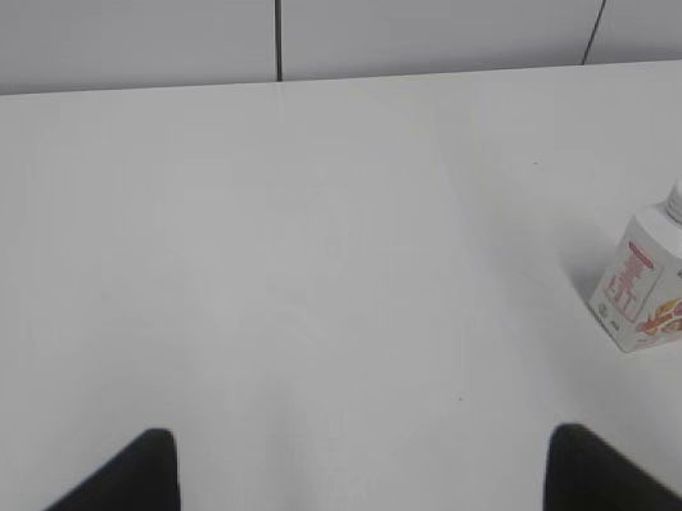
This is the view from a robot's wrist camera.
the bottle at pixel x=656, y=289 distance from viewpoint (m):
0.407
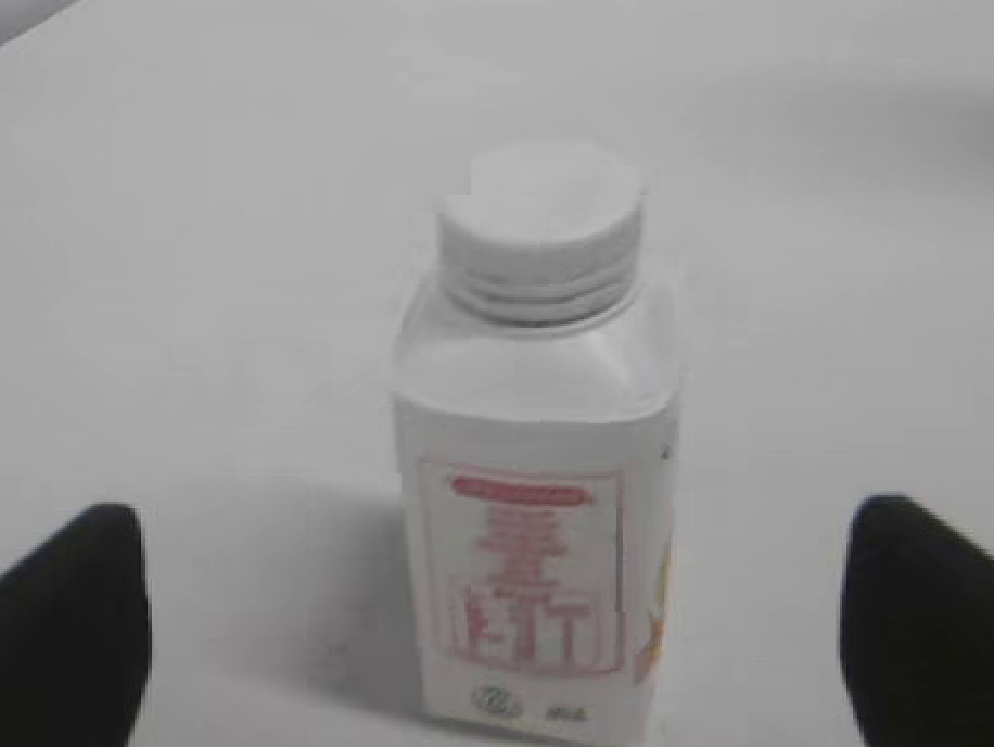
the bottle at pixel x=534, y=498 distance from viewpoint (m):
0.173
